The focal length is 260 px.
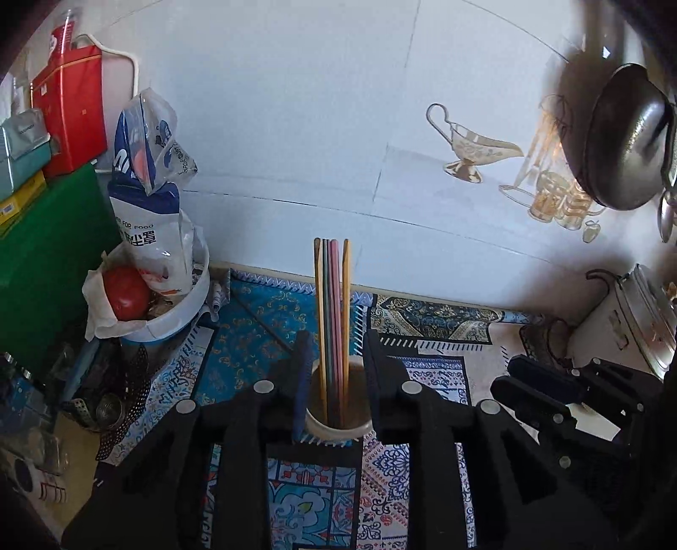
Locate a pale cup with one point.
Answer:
[339,427]

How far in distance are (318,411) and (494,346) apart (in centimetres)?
35.6

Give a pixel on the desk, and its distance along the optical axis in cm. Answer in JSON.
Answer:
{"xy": [262, 313], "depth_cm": 40.4}

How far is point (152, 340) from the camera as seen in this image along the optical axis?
0.268 meters

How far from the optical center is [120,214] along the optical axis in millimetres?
198

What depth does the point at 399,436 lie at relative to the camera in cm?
7.0

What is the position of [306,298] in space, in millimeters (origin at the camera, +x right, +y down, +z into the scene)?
(-55, 44, 434)

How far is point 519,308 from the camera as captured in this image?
42.1 centimetres

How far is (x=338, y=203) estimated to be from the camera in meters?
0.324

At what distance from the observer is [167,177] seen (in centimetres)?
19.7

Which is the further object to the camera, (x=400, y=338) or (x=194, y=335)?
(x=400, y=338)

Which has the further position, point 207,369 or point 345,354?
point 207,369

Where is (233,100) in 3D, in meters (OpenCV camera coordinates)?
(-0.122, -0.198, 0.233)

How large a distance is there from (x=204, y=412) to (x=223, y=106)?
1.012 ft

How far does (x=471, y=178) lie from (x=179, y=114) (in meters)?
0.378

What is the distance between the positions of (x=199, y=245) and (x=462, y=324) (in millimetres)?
469

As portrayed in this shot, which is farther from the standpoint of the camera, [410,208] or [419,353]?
[419,353]

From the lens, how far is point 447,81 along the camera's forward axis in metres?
0.201

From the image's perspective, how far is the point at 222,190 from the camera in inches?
12.59
